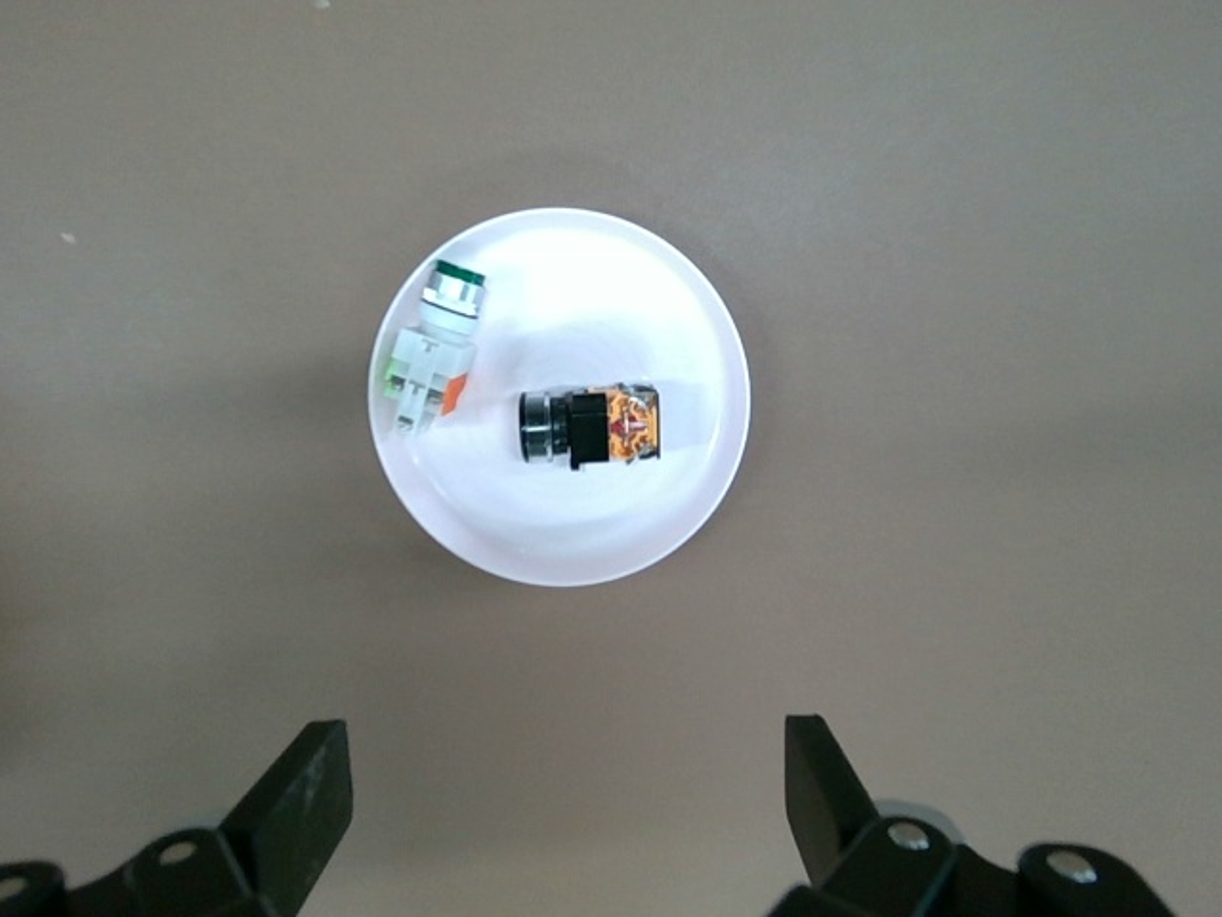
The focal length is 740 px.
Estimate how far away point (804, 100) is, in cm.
34.1
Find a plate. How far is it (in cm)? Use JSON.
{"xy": [592, 300], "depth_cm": 36.2}
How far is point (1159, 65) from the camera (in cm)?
33.7
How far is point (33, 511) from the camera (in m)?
0.389
